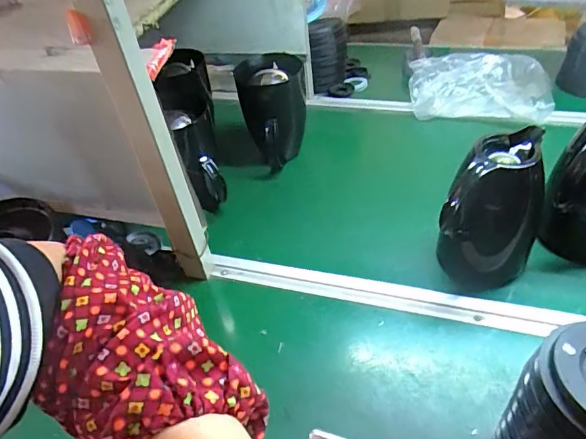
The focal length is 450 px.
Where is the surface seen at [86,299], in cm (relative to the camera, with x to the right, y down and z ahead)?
(-13.1, 5.1, 28.9)

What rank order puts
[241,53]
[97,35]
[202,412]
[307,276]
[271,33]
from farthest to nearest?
[241,53], [271,33], [307,276], [97,35], [202,412]

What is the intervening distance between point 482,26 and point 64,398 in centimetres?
185.3

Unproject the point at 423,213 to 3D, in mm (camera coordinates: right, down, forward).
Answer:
(305, -14, 1046)

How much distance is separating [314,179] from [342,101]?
0.694ft

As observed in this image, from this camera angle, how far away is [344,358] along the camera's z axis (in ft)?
1.924

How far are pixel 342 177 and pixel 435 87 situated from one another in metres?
0.279

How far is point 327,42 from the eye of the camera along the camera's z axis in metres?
1.100

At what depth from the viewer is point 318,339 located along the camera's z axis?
61.2cm

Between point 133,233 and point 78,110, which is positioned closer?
point 78,110

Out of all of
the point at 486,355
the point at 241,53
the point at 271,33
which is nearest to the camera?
the point at 486,355

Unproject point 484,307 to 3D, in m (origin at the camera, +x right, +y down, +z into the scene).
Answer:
(0.267, 0.123, 0.622)

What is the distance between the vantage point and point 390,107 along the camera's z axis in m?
1.045

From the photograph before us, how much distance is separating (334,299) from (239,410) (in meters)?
0.402

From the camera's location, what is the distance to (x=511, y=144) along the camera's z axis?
589mm

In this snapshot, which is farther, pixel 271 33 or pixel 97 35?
pixel 271 33

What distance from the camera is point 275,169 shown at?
0.931 m

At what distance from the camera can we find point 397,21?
5.793ft

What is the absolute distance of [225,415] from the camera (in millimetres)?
263

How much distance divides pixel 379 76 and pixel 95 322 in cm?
105.9

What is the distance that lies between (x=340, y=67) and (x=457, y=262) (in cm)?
66.9

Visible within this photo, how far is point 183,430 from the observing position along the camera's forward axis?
242 mm
